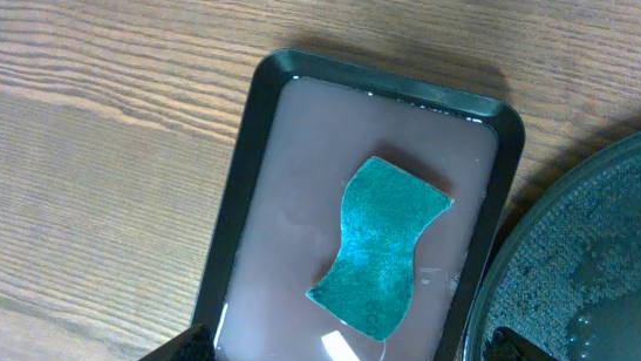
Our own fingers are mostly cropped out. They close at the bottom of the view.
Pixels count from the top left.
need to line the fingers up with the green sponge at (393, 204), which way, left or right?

Right.

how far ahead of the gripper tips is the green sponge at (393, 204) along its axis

6.8 inches.

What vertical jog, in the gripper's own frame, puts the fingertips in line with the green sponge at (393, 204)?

1.6 inches down.

